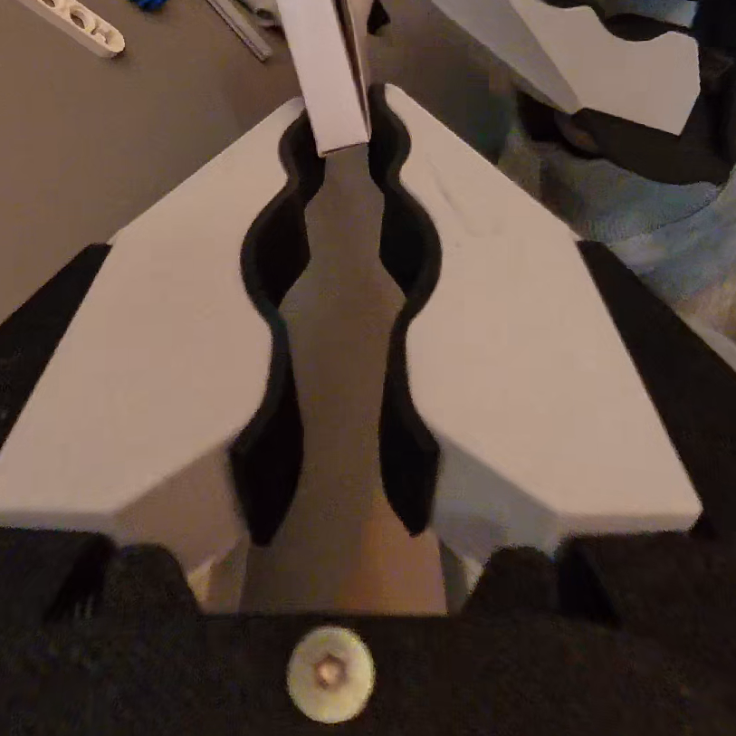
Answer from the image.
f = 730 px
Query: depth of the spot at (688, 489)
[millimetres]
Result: 72 mm
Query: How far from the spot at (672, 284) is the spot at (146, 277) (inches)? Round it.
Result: 10 in
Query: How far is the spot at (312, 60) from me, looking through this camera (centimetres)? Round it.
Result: 10 cm
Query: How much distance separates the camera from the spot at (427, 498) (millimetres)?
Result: 78 mm
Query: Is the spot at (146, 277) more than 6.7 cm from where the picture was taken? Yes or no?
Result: Yes
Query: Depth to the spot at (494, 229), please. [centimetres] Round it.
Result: 10 cm
